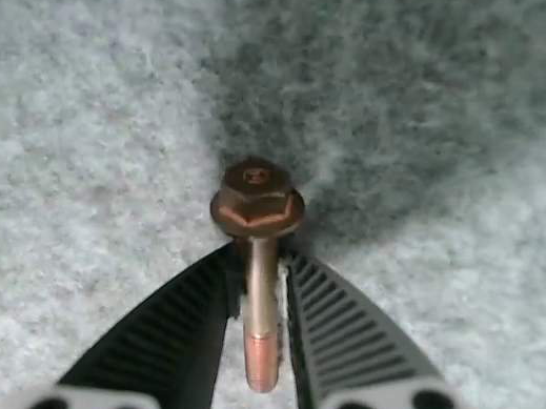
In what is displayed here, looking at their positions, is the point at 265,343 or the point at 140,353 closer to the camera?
the point at 140,353

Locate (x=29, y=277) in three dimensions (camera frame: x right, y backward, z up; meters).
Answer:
(-0.070, -0.136, -0.021)

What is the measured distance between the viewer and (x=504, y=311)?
0.107 metres

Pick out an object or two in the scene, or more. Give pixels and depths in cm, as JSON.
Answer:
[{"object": "copper flange bolt", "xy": [260, 213], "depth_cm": 9.8}, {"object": "grey counter", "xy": [51, 94], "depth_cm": 10.5}]

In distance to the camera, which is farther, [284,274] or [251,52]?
[284,274]

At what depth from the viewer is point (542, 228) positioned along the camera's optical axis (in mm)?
95

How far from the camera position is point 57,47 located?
0.324 ft

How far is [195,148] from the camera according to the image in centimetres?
10.2

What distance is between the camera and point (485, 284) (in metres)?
0.104

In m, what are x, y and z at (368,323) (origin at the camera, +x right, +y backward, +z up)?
(0.018, -0.093, -0.023)

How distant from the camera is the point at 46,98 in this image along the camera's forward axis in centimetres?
10.5

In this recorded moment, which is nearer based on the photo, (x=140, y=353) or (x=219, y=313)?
(x=140, y=353)

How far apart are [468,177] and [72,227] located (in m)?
0.096

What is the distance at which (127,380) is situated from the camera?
0.084 metres

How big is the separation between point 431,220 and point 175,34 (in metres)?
0.063

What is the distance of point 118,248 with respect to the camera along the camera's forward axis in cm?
12.3

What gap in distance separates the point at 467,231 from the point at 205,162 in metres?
0.057
